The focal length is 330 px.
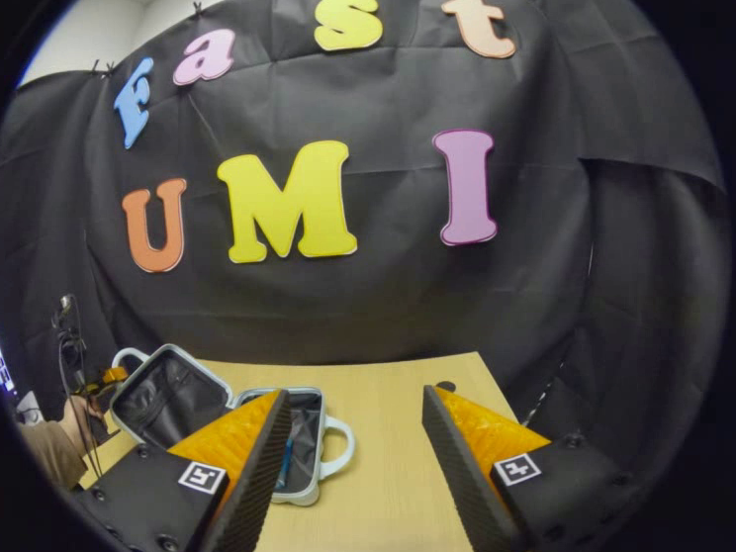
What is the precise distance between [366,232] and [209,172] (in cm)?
48.4

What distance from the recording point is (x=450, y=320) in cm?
88.5

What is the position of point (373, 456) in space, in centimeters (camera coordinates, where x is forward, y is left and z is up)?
(59.6, -1.8, -43.6)

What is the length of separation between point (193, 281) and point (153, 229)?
24.1cm

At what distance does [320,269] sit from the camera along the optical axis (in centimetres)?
83.8

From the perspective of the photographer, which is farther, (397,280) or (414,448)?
(397,280)

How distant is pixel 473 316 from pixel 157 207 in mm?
1015

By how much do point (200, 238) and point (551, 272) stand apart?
1.019 m

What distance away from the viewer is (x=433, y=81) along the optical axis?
687mm

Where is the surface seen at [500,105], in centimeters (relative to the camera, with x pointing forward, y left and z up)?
(69.1, -34.9, 50.5)

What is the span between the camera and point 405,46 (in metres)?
0.654

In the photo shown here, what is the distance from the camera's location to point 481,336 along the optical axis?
0.901m

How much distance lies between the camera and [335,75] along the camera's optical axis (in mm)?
692

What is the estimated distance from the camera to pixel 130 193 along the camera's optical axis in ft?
2.743

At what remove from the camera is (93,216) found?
86.7cm

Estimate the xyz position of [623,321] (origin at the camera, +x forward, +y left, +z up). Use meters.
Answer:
(0.762, -0.790, -0.145)

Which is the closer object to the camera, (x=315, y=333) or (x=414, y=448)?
(x=414, y=448)

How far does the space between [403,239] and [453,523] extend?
728 mm

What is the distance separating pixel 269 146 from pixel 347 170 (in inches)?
8.56

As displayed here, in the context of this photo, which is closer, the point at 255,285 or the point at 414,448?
the point at 414,448

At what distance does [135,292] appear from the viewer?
90.7 centimetres
